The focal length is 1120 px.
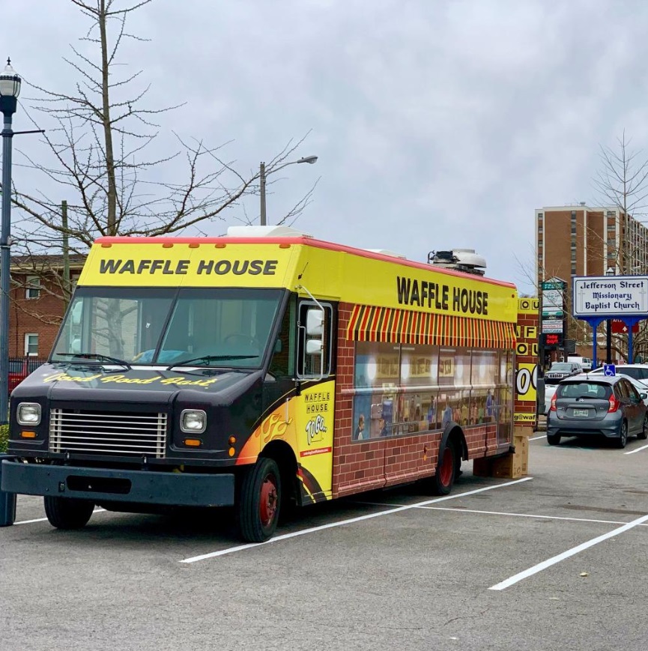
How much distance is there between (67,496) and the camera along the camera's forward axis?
384 inches

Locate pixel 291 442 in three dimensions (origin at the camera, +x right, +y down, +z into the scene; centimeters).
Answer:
(-31, 109, 1050)

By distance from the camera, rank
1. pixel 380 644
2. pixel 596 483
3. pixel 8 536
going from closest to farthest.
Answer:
pixel 380 644, pixel 8 536, pixel 596 483

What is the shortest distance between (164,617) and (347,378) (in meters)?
4.96

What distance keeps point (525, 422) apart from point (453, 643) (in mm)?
10652

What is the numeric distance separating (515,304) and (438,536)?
6832 millimetres

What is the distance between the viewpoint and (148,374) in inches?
396

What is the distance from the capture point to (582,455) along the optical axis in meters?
22.8

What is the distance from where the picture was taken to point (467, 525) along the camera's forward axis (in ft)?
38.7

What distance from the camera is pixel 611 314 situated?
132ft

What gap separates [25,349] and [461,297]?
45.2 metres

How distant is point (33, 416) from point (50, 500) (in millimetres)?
1048

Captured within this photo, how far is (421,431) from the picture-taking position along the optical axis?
13.6 m

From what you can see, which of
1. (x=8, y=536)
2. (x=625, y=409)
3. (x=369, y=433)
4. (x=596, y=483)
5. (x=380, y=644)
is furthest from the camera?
(x=625, y=409)

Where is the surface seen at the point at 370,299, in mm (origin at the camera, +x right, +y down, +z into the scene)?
(506, -286, 12211)

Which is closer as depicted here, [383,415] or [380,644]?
[380,644]

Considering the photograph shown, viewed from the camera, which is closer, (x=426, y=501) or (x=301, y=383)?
(x=301, y=383)

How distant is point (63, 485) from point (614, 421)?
16954mm

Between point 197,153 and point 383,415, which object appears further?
point 197,153

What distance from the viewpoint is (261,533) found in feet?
33.1

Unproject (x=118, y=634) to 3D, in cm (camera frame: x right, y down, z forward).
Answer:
(-121, 182, 661)

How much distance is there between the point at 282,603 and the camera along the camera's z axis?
7.62 meters

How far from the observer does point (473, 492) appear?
598 inches
